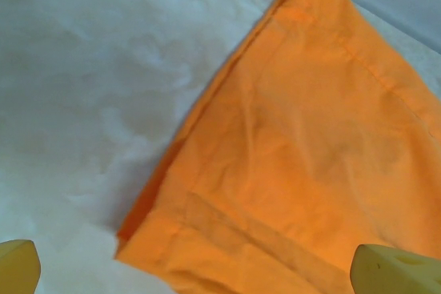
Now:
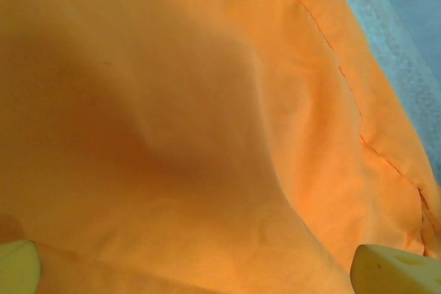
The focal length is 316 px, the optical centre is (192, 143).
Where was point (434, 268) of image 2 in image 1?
on the gripper
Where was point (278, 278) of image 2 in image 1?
out of view
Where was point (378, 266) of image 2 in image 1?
on the gripper
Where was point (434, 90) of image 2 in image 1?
out of view
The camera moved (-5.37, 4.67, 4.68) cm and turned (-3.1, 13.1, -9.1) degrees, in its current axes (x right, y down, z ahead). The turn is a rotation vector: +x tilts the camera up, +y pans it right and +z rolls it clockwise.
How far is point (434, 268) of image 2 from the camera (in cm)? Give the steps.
In image 1: it moves with the camera, so can't triangulate
Estimated depth ≈ 7.5 cm
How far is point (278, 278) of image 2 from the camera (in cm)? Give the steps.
In image 1: out of view, so can't triangulate
Estimated depth ≈ 14.8 cm
